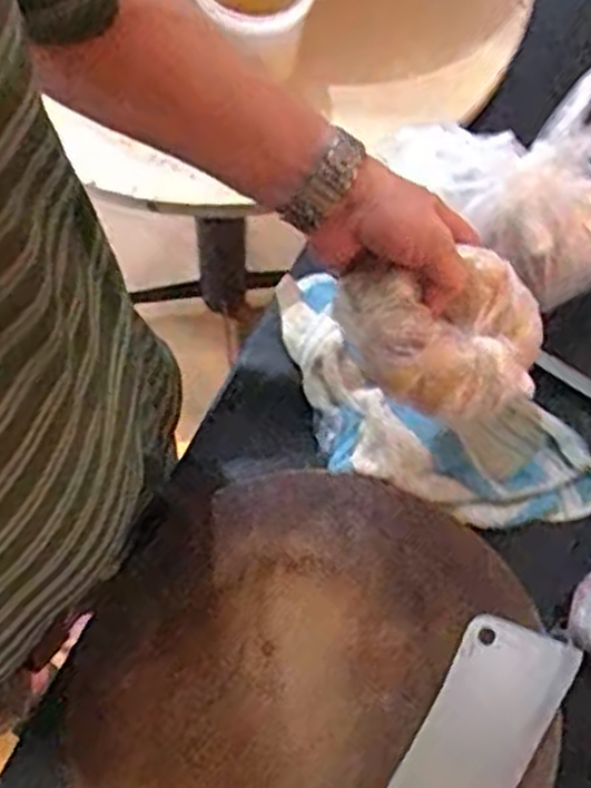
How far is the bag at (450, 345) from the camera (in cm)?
61.9
